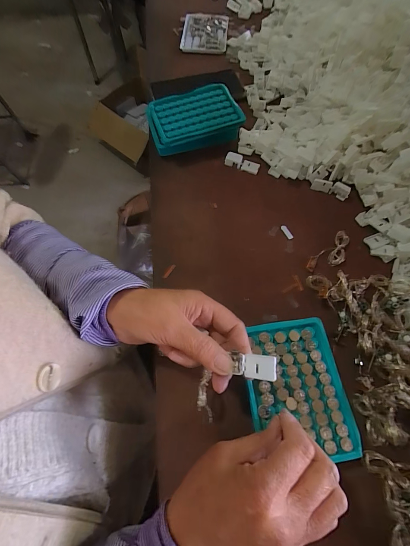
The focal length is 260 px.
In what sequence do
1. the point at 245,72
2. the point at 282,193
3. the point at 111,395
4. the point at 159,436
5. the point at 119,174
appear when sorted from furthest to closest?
the point at 119,174, the point at 245,72, the point at 282,193, the point at 111,395, the point at 159,436

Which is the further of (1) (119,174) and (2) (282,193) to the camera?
(1) (119,174)

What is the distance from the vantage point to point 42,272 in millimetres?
276

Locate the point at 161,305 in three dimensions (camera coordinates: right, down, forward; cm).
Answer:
(-4.0, 3.0, 24.1)

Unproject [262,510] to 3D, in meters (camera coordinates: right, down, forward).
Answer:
(0.037, 0.154, 0.169)

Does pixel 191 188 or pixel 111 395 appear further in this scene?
pixel 191 188

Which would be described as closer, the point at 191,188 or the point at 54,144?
the point at 191,188

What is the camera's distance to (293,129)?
1.423ft

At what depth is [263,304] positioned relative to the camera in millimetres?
334

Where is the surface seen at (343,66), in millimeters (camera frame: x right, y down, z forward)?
(244, -364, 460)

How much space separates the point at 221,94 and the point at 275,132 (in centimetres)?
11.1

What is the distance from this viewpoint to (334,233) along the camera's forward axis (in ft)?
1.240

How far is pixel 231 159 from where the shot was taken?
0.421 meters

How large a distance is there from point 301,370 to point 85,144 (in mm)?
1695

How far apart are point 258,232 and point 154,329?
21.8 centimetres

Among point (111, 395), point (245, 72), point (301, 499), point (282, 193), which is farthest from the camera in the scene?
point (245, 72)

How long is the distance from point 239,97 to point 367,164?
257 mm

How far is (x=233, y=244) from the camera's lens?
366 mm

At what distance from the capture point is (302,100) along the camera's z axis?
476 millimetres

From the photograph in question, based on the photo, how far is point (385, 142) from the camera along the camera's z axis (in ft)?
1.221

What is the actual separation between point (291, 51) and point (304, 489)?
68.7 centimetres

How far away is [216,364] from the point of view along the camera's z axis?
0.227m

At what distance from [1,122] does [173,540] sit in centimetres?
194.0
